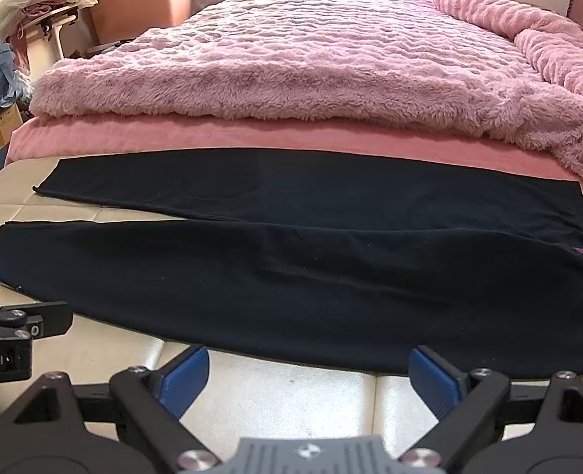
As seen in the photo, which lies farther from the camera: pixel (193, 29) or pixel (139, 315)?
pixel (193, 29)
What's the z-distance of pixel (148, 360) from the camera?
32.3cm
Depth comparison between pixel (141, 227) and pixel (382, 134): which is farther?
pixel (382, 134)
